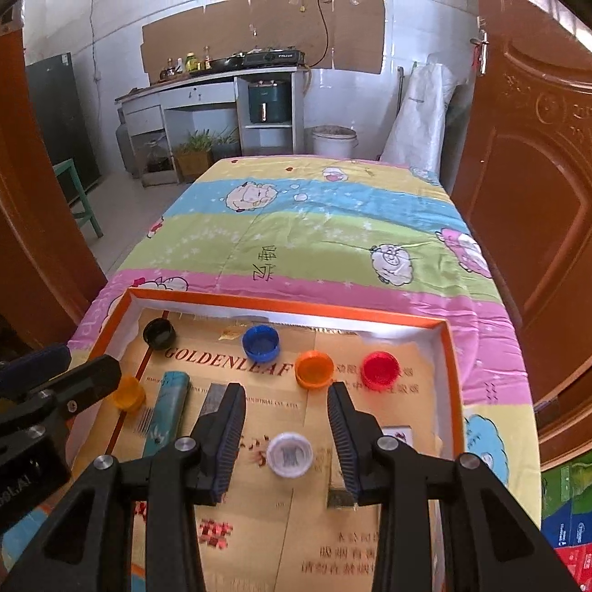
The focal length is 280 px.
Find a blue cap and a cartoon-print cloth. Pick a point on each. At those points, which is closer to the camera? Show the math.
Blue cap: at (259, 342), depth ≈ 23.0 cm
Cartoon-print cloth: at (313, 229), depth ≈ 34.6 cm
Depths: 23.0 < 34.6
Closer: blue cap
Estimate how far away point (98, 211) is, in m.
1.593
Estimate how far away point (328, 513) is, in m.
0.148
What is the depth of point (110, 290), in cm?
29.5
